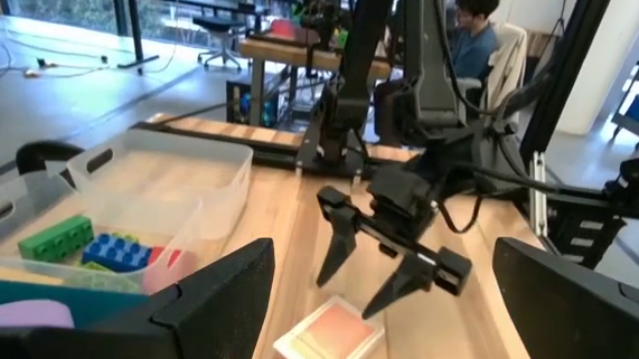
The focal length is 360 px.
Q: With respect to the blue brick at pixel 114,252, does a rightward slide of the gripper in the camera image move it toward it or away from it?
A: away from it
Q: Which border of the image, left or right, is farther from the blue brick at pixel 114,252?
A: right
